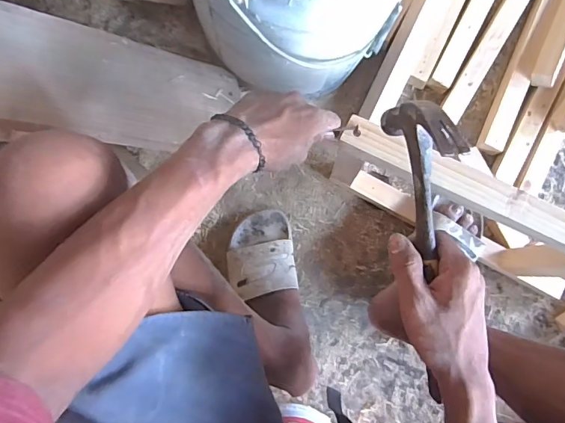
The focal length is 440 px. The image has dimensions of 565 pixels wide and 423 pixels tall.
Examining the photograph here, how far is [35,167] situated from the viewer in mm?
350

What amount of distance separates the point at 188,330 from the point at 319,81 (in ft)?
1.353

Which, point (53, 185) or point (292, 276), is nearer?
point (53, 185)

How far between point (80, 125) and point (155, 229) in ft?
0.866

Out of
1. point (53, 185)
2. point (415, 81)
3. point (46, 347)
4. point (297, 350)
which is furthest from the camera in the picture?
point (415, 81)

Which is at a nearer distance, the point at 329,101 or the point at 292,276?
the point at 292,276

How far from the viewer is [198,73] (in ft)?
2.207

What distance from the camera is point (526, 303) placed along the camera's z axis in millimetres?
719

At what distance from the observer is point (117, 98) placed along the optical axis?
58.5 cm

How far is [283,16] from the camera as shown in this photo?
45.1cm

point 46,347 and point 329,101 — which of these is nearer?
point 46,347

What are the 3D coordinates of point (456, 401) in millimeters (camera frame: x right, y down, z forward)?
(134, 147, 322)

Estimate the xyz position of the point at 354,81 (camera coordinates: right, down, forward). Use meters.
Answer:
(0.122, -0.215, 0.739)

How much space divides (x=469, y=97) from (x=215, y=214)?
0.457 m

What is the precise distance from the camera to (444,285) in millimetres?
339

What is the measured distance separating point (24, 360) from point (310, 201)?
1.661ft

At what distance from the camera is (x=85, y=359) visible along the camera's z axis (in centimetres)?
30.7

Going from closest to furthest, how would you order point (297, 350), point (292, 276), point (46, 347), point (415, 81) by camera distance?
point (46, 347)
point (297, 350)
point (292, 276)
point (415, 81)

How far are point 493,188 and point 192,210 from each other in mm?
316

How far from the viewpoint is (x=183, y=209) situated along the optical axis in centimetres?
35.5

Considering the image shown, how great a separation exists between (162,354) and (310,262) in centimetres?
36.4

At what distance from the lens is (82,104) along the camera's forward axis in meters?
0.554

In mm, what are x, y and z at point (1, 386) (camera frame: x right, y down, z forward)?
(-155, 98, 267)
